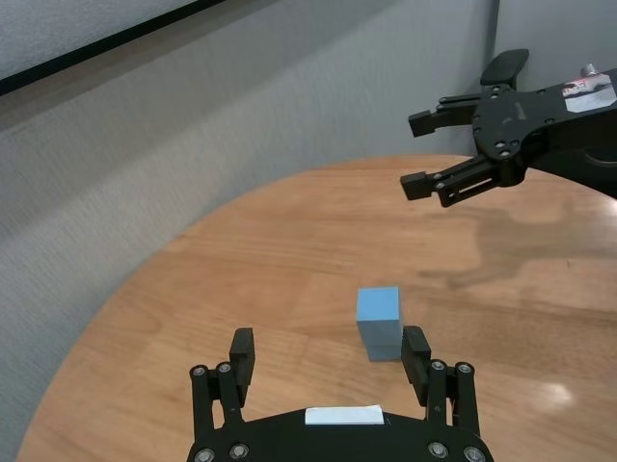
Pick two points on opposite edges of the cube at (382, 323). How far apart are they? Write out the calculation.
Real span ~ 3.0 cm
Opposite edges: (358, 323), (401, 323)
Span in pixels = 401 - 358 = 43 px
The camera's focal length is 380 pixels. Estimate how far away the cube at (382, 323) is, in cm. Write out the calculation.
Depth = focal length * real span / span in pixels = 380 * 3.0 / 43 = 26.5 cm
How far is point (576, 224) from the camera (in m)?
0.351
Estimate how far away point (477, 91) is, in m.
1.249
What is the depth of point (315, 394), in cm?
29.5
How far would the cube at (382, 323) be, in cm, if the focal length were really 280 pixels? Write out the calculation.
Depth = focal length * real span / span in pixels = 280 * 3.0 / 43 = 19.5 cm
